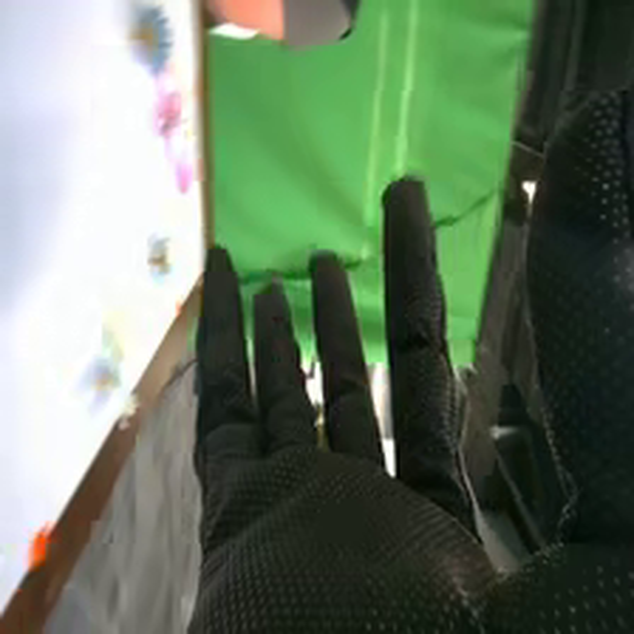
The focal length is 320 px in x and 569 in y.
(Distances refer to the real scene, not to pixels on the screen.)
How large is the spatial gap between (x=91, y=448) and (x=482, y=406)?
8.348 feet

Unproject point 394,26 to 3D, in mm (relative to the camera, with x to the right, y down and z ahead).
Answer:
(273, -593, 1164)

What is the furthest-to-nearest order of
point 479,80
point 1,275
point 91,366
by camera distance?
point 479,80 > point 91,366 > point 1,275

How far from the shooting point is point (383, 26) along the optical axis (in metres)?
1.165

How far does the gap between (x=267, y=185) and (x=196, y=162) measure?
0.908 meters

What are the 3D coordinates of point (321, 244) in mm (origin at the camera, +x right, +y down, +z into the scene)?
(5, -165, 1341)

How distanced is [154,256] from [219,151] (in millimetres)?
1053

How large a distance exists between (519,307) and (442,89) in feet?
3.815

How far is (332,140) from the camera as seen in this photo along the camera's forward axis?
4.125 ft

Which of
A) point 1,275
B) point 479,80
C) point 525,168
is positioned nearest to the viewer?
point 1,275

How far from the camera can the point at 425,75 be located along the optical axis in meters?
1.191

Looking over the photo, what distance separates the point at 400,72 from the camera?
1.194 m

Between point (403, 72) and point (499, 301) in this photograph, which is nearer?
point (403, 72)

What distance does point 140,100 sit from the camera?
280 mm

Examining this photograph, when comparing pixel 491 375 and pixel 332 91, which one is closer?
pixel 332 91

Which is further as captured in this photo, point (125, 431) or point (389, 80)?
point (389, 80)

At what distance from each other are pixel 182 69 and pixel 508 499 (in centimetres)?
262.8

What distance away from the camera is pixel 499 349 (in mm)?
2141

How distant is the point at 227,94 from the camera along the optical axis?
1234mm

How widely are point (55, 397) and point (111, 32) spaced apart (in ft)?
0.507

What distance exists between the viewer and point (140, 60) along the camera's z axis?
10.89 inches

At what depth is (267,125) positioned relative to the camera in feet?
4.130

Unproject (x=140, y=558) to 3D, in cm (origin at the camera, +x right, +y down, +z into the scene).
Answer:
(-83.4, 63.6, 146.9)
